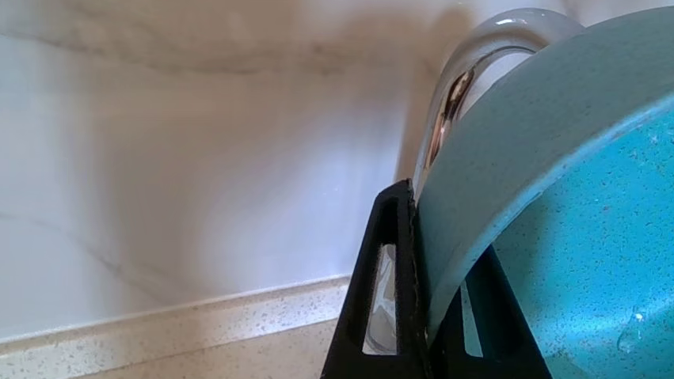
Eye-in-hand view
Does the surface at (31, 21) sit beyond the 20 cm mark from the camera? Yes.
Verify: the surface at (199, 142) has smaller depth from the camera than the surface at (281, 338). Yes.
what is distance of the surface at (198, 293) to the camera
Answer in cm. 44.6 cm.
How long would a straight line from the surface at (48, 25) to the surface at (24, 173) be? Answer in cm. 10.2 cm.
